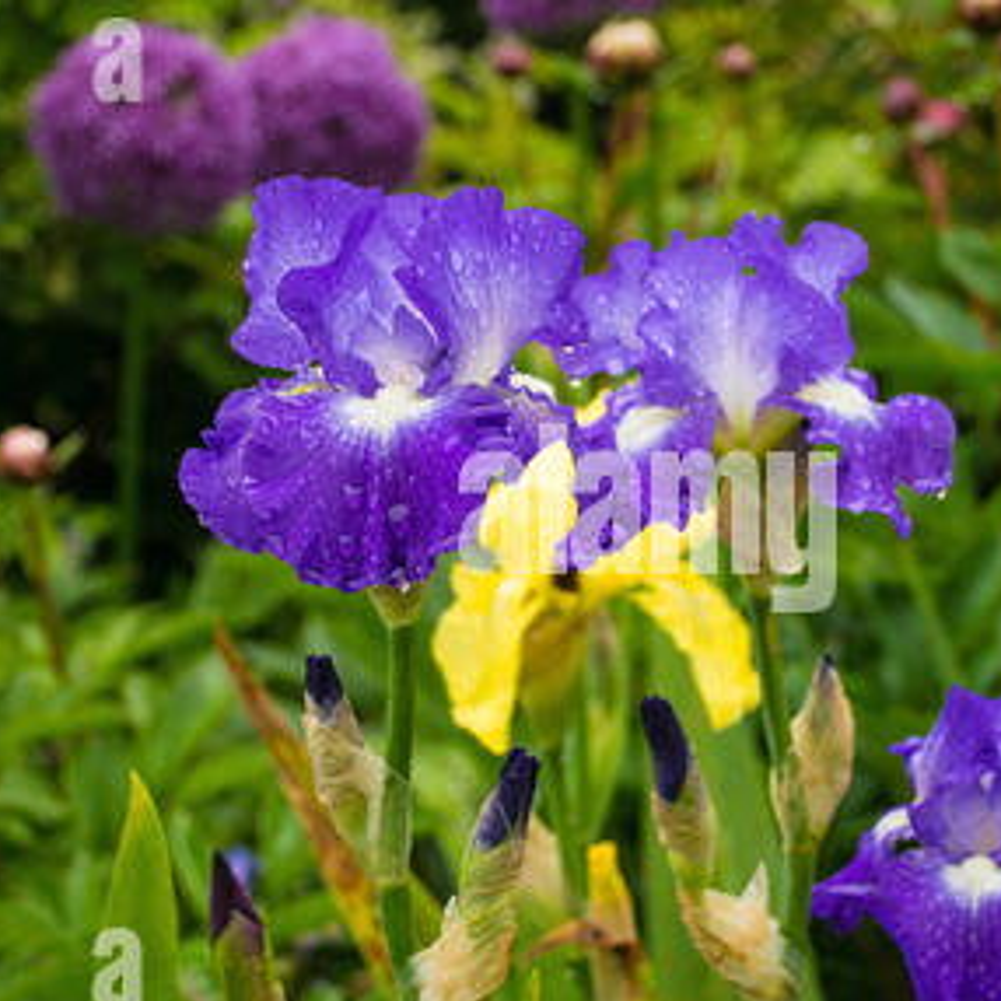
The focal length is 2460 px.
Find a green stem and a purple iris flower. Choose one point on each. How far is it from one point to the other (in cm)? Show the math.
Green stem: at (792, 845), depth: about 64.9 cm
Purple iris flower: at (379, 376), depth: about 59.5 cm
Gap across the image: about 15.8 cm
Depth gap = 64.9 - 59.5 = 5.4 cm
Distance = sqrt(gap across the image^2 + depth gap^2) = sqrt(15.8^2 + 5.4^2) = 16.7 cm
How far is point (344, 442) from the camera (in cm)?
57.3
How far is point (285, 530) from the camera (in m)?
0.567
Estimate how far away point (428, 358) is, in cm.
59.5
